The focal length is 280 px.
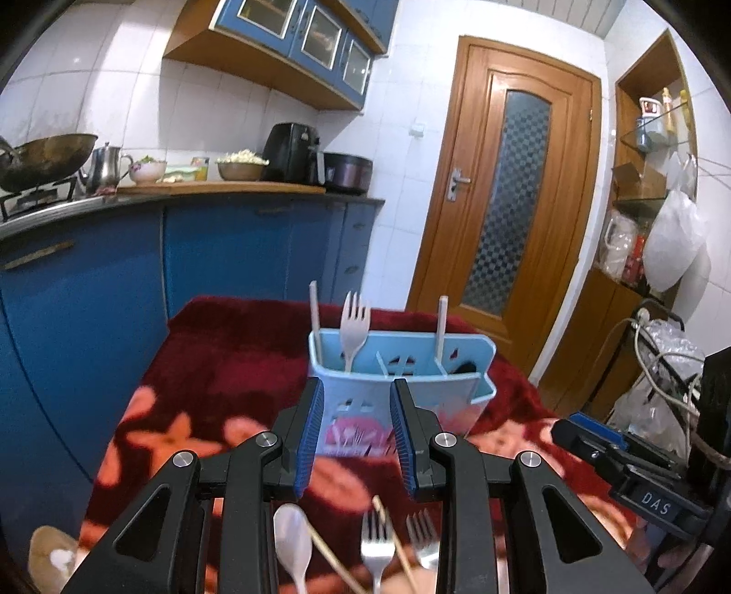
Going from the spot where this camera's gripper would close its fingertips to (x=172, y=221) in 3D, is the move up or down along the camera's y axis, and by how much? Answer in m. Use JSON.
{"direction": "up", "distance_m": 0.225}

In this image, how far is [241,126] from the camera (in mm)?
1006

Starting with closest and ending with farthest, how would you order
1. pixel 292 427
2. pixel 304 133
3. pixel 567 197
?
pixel 292 427, pixel 304 133, pixel 567 197

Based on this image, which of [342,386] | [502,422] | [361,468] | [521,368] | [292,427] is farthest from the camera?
[521,368]

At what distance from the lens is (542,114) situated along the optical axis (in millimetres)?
975

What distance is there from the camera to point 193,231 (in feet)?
1.755

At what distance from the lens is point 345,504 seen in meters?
0.197

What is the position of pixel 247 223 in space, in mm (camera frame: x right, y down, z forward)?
(-300, -241, 692)

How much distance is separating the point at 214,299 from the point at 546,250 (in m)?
1.494

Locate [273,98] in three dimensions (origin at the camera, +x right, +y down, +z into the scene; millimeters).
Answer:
(-433, -1083, 1080)

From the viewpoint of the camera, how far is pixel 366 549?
5.96 inches

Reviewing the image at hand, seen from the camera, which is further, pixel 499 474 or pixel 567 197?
pixel 567 197

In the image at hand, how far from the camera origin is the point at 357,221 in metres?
1.344

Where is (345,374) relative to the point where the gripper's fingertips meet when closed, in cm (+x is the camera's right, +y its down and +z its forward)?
(-1.0, 1.0, 7.3)

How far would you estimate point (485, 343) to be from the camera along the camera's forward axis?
28.9 centimetres

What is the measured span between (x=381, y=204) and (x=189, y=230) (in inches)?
46.65

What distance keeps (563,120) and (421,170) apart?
89.5cm

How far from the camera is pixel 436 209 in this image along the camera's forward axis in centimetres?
140.2

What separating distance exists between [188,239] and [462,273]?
1330 mm

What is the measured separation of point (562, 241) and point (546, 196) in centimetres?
24.8

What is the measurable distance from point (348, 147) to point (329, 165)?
31.3 centimetres

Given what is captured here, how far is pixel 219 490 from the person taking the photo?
60 mm

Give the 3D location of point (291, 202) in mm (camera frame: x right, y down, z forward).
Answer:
(-214, -348, 825)

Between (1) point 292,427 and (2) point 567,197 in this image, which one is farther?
(2) point 567,197

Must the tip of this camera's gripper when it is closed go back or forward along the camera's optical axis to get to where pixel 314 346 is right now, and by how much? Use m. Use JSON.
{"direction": "forward", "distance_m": 0.098}

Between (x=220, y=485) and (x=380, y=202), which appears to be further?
(x=380, y=202)

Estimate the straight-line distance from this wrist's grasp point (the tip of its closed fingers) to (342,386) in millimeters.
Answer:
80
